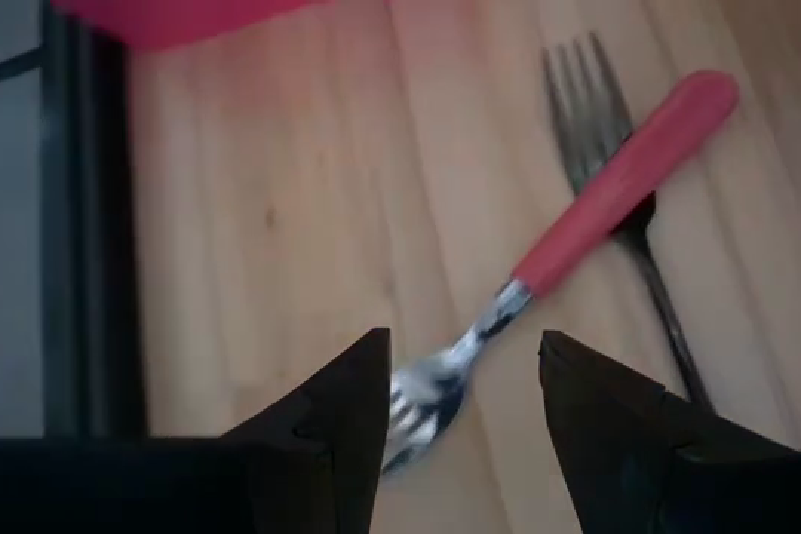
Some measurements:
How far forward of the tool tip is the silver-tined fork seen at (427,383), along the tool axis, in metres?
0.046
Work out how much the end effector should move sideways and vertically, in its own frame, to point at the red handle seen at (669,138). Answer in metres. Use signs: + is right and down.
0.067, -0.043
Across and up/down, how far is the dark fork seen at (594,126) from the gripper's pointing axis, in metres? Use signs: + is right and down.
0.046, -0.046
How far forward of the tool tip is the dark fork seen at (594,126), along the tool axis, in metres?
0.080
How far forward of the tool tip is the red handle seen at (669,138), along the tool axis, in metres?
0.065
